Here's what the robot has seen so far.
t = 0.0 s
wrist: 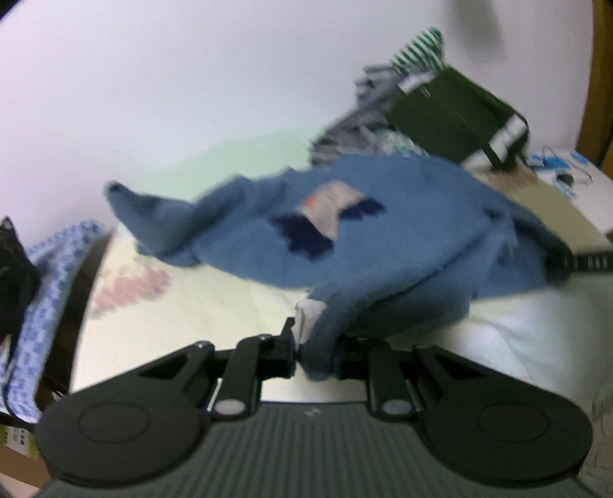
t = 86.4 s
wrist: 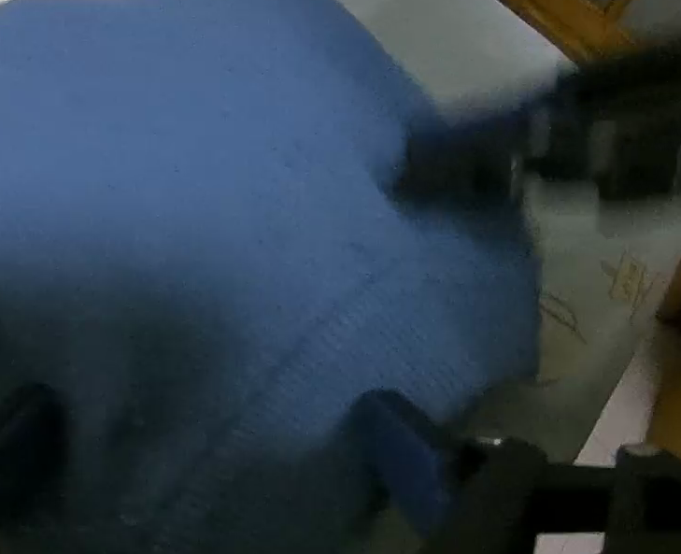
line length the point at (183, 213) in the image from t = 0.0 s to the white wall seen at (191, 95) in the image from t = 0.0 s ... 35.5 centimetres.
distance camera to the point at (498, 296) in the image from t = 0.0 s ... 23.5 centimetres.
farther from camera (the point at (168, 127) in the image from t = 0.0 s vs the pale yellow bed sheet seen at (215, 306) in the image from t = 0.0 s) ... The point at (168, 127) in the image from t = 0.0 s.
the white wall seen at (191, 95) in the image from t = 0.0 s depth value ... 47.7 centimetres.
